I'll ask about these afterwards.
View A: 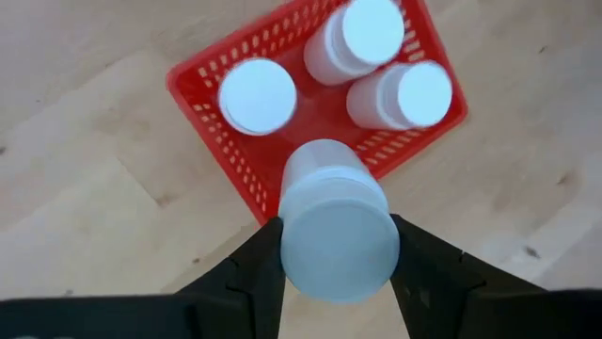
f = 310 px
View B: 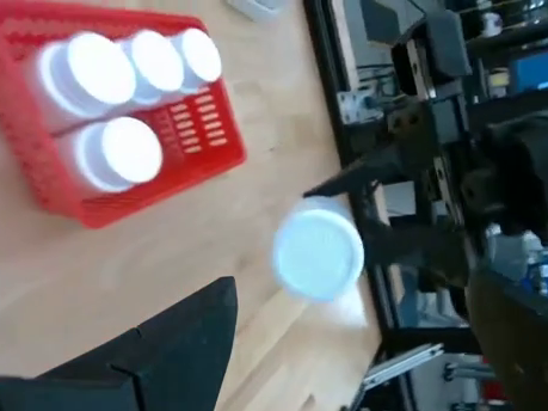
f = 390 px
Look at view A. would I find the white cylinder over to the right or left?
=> Right.
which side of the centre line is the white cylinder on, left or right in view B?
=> Left.
